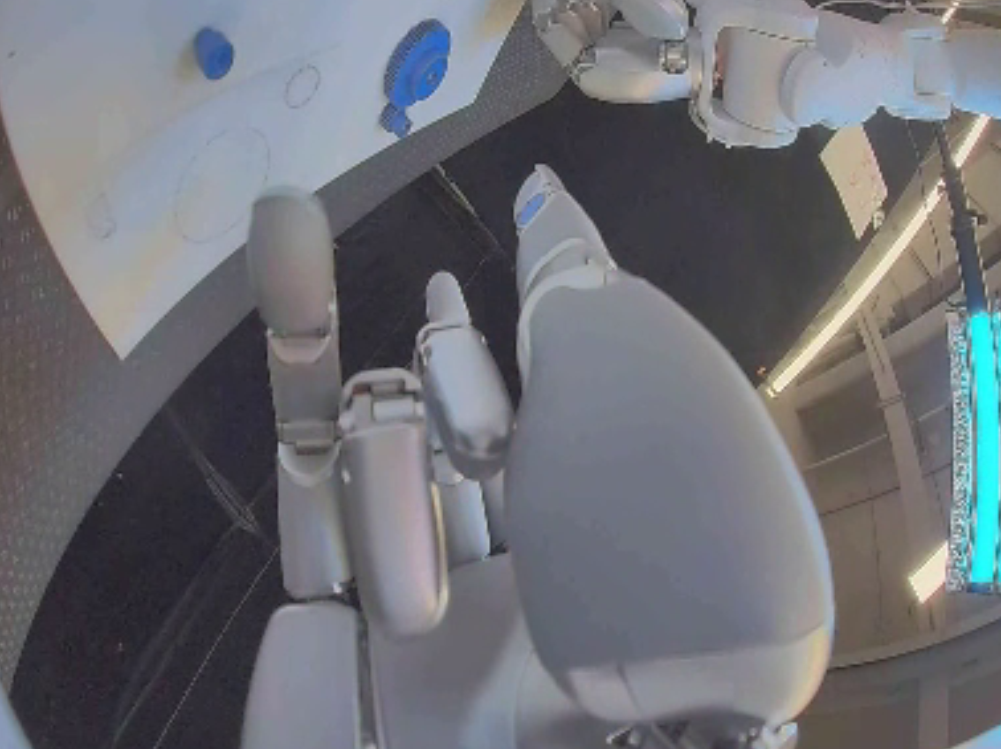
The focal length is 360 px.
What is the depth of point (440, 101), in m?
0.333
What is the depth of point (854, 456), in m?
2.068
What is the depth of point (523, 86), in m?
0.517
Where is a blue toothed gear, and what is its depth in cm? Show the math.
Location: (419, 62)
Endpoints: (387, 127), (440, 21)
Apparent size = sqrt((440 - 387)^2 + (127 - 21)^2) = 119 px
Real size: about 7.9 cm
Depth = focal length * real size / apparent size = 360 * 7.9 / 119 = 23.9 cm
